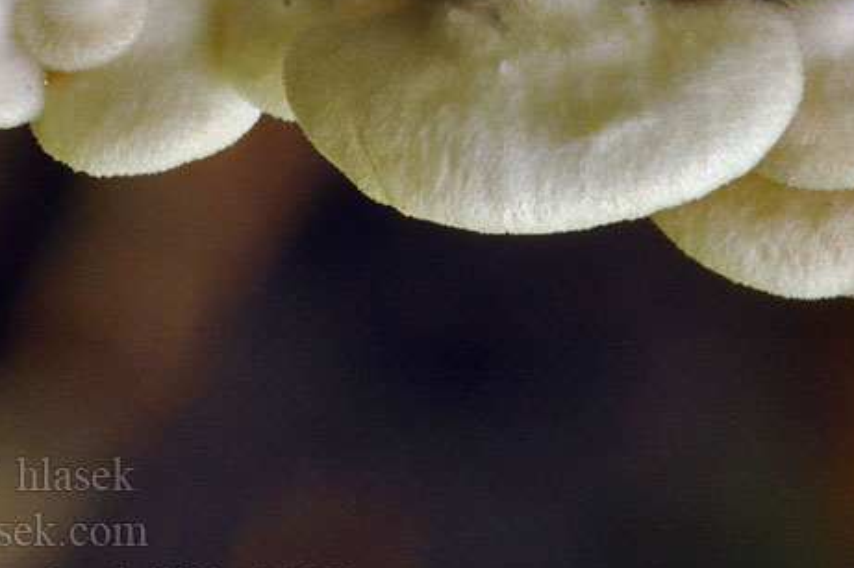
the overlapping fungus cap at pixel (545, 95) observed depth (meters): 0.046
